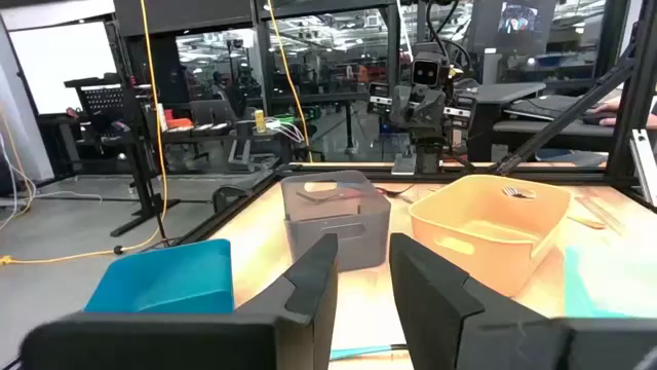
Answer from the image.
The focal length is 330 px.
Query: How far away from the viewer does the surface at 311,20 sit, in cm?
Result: Roughly 346 cm.
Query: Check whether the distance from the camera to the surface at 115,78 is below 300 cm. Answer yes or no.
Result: Yes.
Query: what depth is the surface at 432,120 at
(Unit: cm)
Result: Roughly 55 cm.
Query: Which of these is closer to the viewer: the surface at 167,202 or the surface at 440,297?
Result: The surface at 440,297.
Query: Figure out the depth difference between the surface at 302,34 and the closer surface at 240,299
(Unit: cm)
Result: Roughly 311 cm.
